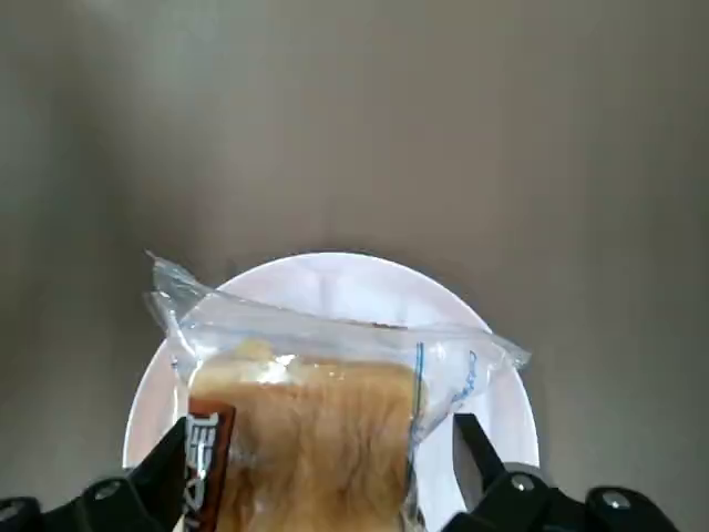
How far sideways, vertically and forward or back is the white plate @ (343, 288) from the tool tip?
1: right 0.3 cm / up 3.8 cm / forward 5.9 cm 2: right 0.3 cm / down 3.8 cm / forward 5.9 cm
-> 1
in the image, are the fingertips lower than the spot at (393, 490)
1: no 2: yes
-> 1
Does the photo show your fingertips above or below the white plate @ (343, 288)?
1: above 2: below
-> 2
